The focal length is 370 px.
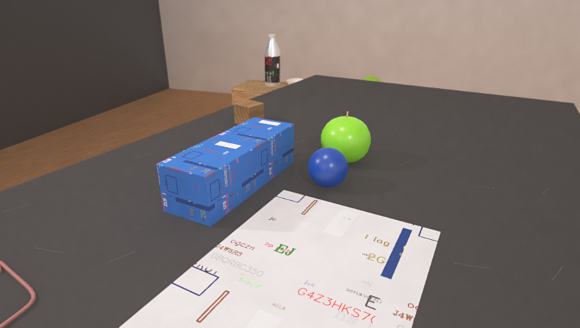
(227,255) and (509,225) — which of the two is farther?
(509,225)

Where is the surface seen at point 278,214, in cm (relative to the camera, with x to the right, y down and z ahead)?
(-1.5, 6.4, 46.3)

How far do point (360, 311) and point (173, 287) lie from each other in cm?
17.3

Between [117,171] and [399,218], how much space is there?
1.392 ft

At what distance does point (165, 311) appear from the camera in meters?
0.32

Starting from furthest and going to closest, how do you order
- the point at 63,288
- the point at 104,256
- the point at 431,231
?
the point at 431,231, the point at 104,256, the point at 63,288

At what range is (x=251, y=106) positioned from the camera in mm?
760

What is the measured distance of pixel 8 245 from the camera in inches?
15.81

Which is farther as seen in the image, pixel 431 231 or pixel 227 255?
pixel 431 231

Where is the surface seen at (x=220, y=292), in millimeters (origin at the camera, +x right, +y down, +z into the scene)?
(-64, 118, 340)

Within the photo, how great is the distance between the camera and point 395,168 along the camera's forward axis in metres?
0.59

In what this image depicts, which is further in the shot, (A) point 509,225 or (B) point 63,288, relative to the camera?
(A) point 509,225

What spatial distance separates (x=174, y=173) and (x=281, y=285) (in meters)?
0.18

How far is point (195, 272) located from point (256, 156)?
186 millimetres

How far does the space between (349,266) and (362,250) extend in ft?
0.10

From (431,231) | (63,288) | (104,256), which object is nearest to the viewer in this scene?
(63,288)

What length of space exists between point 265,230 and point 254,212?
0.145 feet

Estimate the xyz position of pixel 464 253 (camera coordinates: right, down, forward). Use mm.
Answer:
(187, 96, 397)

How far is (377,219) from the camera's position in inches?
17.92

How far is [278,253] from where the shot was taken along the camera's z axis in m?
0.39

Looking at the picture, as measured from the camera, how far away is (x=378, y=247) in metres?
0.40

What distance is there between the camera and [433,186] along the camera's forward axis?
53.9 centimetres

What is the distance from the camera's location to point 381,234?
16.83 inches
